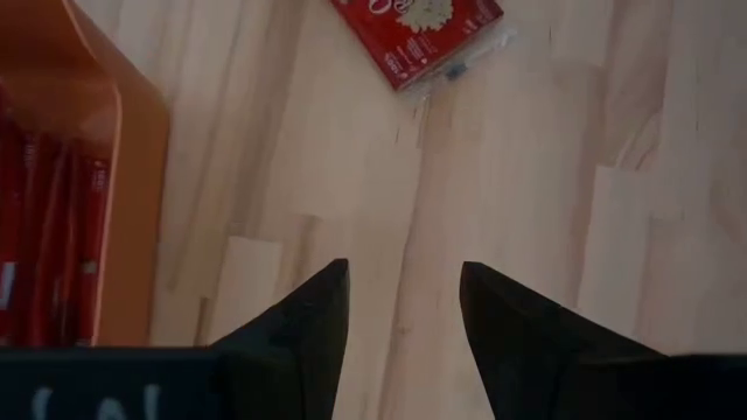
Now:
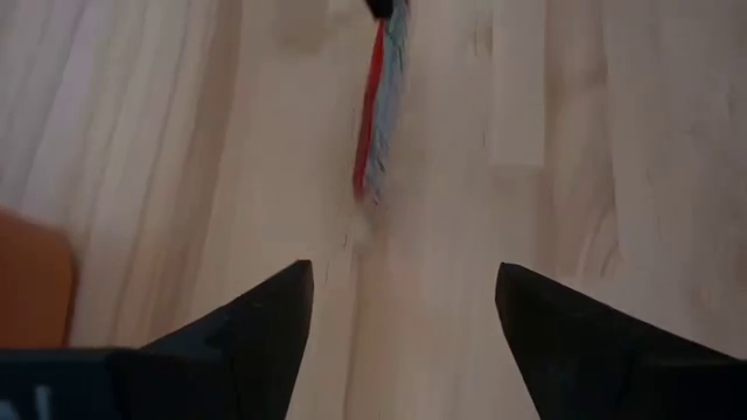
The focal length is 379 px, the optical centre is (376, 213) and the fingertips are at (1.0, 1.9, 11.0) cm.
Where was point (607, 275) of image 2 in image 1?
[641, 170]
